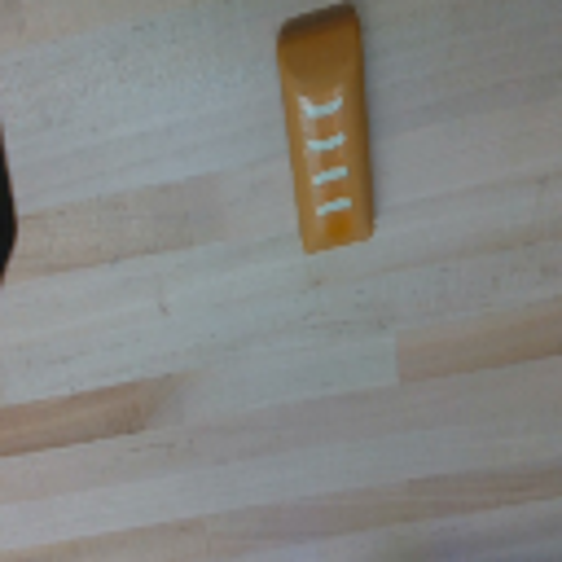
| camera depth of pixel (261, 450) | 39.6 cm |
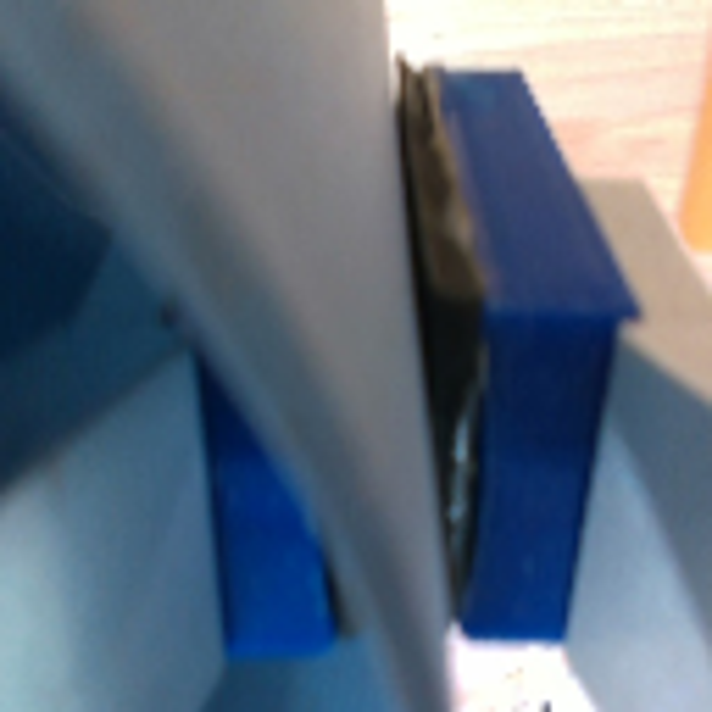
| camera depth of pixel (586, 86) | 31.9 cm |
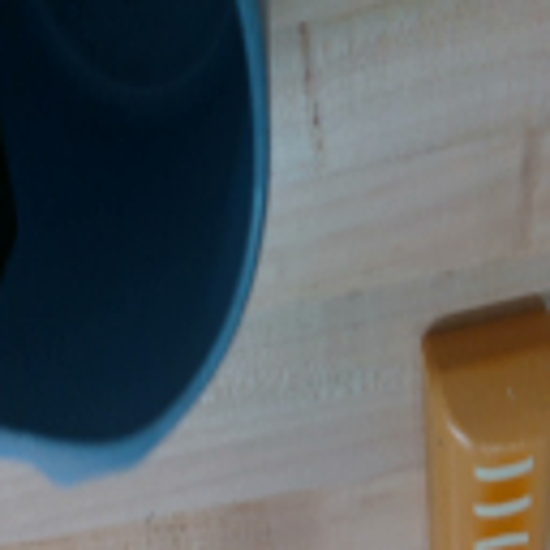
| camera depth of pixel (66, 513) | 22.5 cm |
